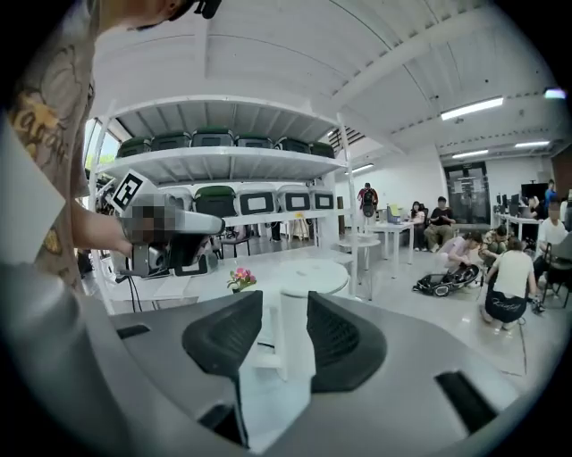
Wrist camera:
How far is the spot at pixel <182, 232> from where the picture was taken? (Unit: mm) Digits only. 161
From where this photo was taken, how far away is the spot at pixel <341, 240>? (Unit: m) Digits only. 1.544
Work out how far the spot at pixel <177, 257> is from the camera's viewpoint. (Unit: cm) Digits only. 19.4
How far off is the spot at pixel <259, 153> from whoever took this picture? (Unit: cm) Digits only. 78.1
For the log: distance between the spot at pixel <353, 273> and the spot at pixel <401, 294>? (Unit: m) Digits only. 0.833
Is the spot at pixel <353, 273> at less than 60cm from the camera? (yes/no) No
